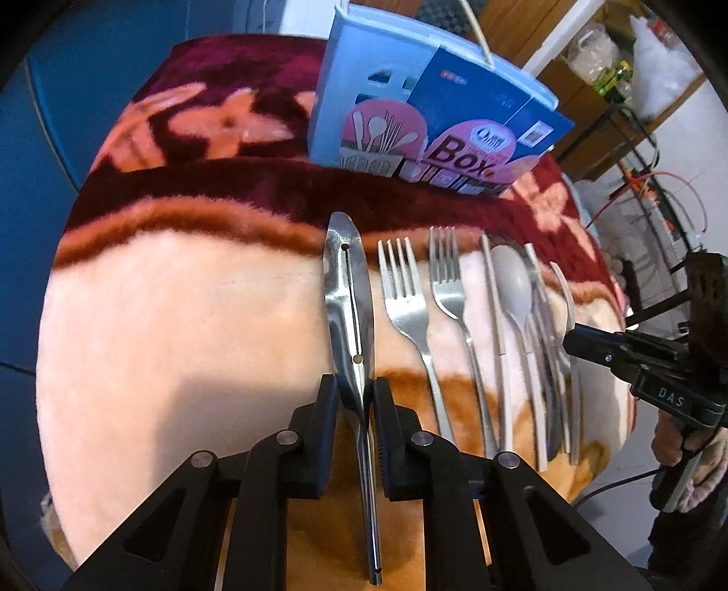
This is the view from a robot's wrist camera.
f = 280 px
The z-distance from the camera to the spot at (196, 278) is 12.5 cm.
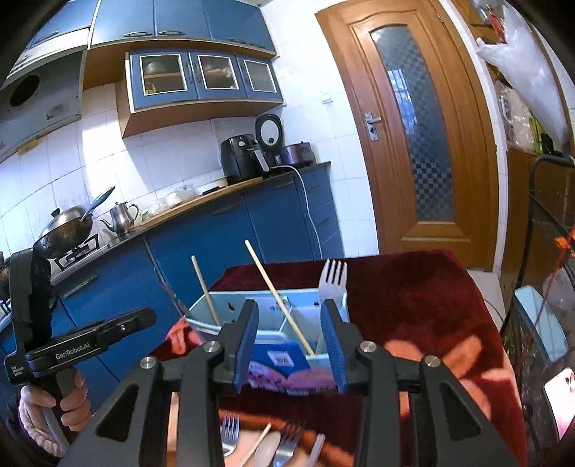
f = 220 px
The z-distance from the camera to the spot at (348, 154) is 133.0 cm.
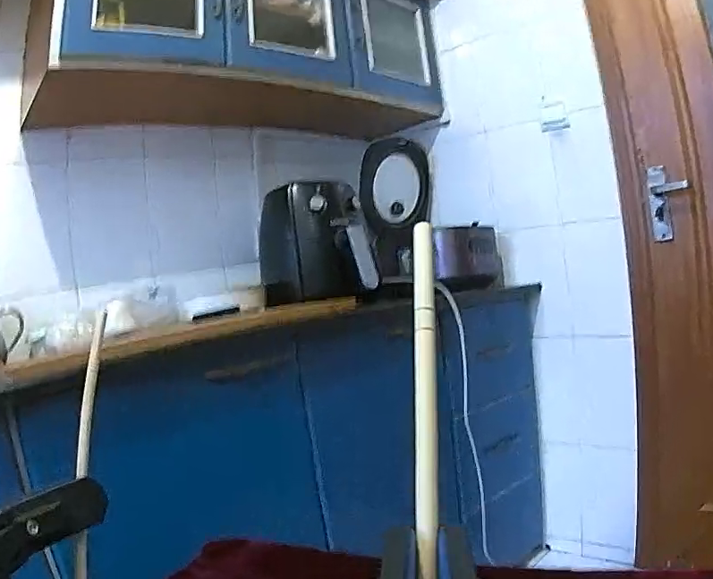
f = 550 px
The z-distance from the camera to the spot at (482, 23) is 146.7 cm.
